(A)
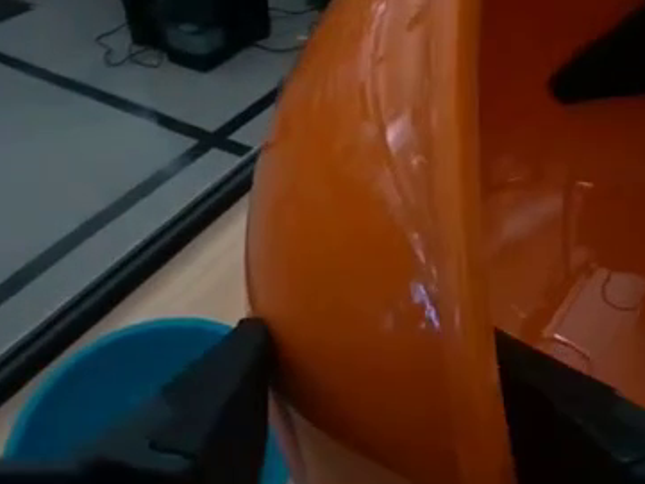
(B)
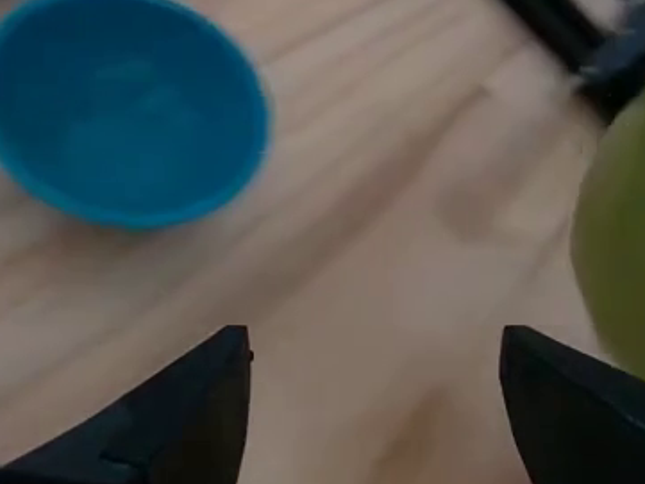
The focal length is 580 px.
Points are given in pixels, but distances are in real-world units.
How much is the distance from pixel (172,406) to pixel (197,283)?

11.4 inches

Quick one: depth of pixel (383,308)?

15.7 inches

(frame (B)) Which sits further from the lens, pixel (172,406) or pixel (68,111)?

pixel (68,111)

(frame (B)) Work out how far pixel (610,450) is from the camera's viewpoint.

2.8 inches

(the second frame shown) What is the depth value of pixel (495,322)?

17.0 inches

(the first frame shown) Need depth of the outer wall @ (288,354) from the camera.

3.7 inches

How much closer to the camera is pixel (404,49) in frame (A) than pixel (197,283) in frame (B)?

10.7 inches

